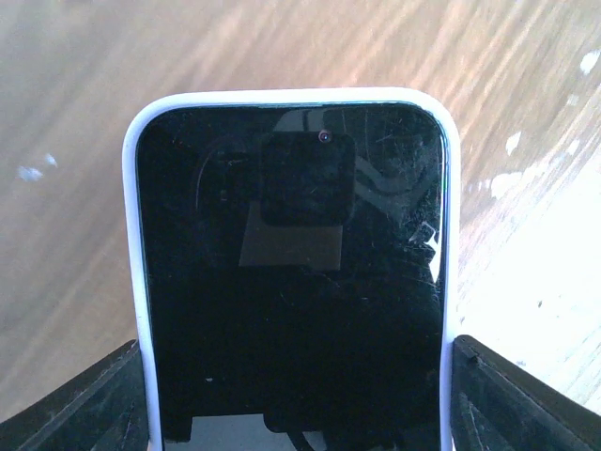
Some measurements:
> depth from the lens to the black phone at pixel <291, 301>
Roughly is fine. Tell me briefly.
About 83 mm from the camera.
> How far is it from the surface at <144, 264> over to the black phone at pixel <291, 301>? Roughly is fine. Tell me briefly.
Straight line: 34 mm.
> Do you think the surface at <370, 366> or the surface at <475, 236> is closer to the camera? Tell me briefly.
The surface at <370, 366>.
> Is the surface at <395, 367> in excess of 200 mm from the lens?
No.
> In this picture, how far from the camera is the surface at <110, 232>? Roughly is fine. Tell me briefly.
About 171 mm from the camera.
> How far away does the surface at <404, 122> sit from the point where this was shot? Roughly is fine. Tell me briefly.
Looks like 79 mm.
